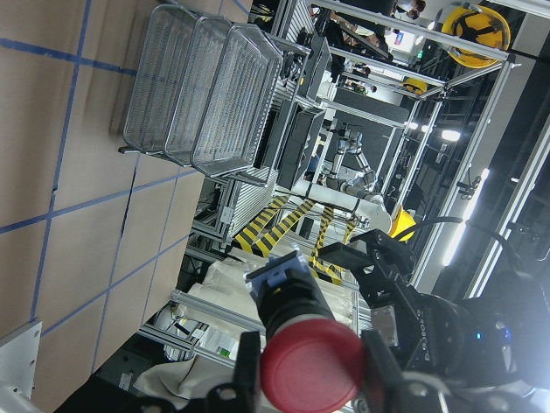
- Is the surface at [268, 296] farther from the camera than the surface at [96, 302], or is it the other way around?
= surface at [96, 302]
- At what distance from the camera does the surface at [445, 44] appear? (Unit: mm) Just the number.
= 1663
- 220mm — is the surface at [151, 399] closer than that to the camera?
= yes
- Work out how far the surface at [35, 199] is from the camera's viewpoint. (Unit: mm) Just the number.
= 589
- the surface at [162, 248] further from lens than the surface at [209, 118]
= yes
